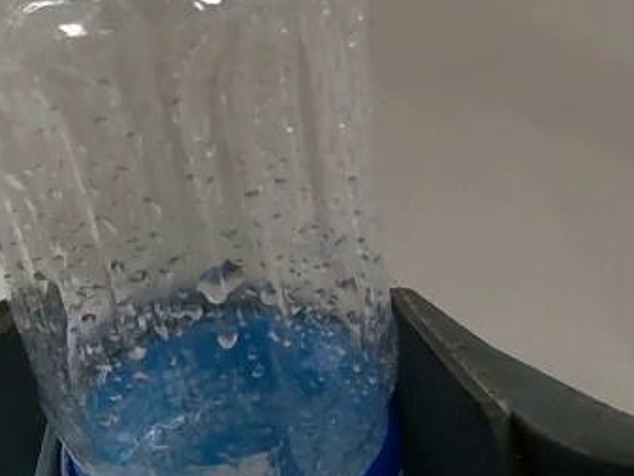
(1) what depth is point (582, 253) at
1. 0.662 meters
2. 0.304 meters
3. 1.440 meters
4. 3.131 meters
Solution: 1.
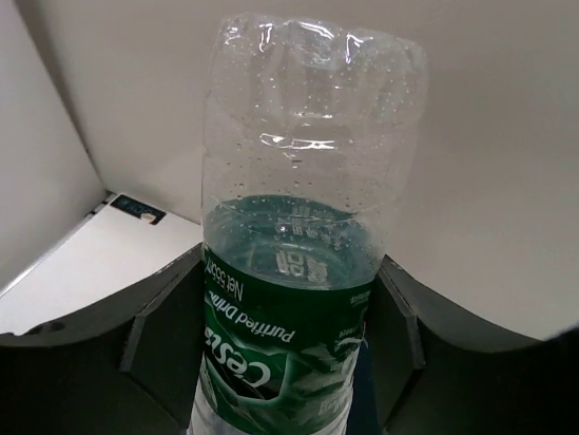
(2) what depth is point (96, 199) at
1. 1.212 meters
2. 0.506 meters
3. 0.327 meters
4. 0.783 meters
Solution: 4.
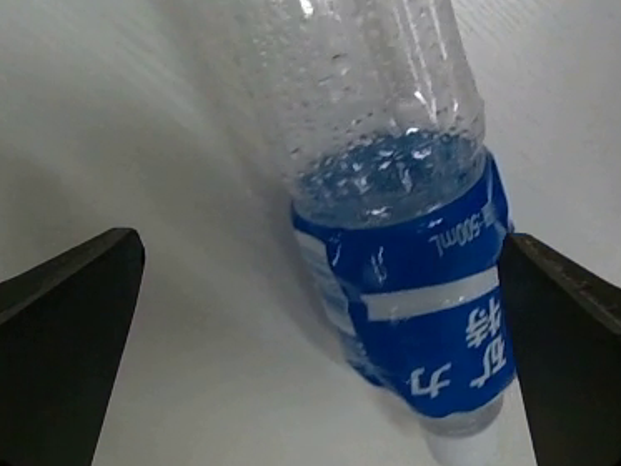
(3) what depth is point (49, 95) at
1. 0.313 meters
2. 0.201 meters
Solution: 2.
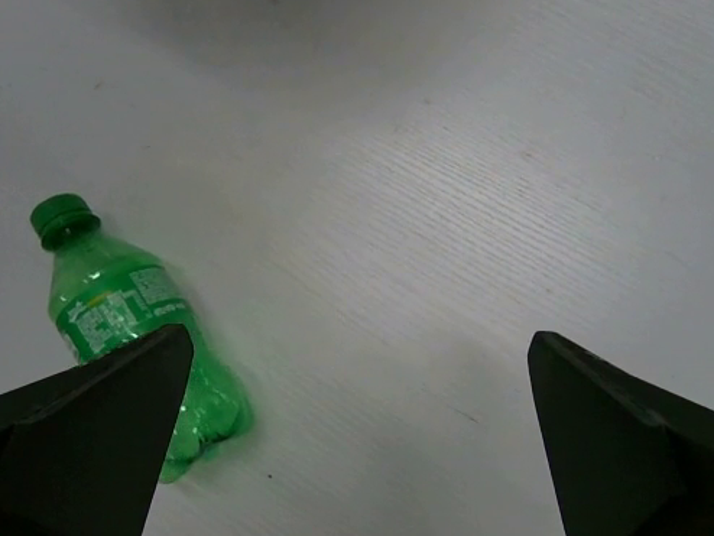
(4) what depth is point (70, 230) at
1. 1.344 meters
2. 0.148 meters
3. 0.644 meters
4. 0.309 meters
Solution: 4.
